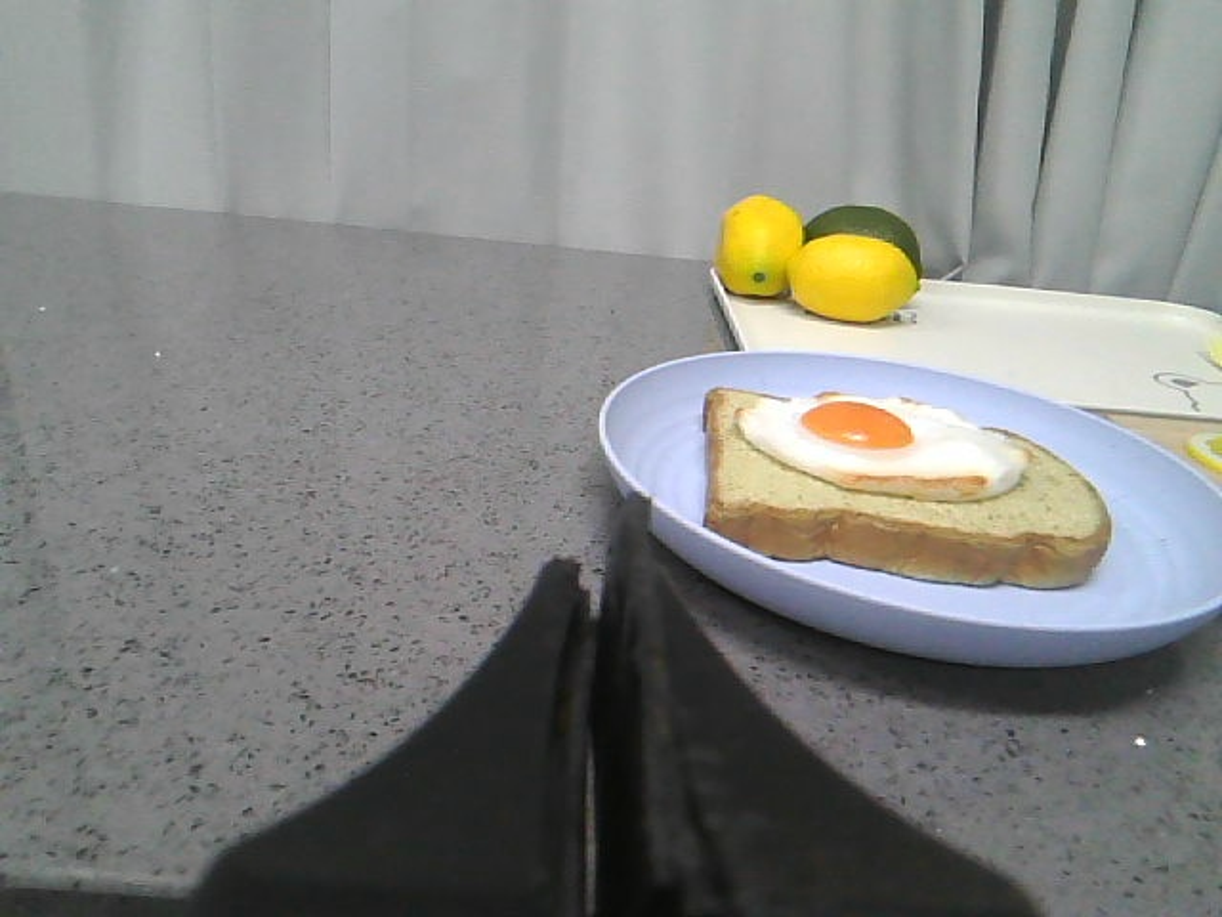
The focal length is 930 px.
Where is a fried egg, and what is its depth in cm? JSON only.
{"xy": [879, 436], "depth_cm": 34.3}
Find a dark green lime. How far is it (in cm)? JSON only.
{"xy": [869, 228], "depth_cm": 63.5}
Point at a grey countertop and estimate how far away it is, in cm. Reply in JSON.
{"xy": [289, 480], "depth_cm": 34.7}
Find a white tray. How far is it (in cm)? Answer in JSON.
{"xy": [1012, 335], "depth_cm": 64.1}
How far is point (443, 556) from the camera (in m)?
0.307
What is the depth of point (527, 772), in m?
0.070
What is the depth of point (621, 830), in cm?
8.4
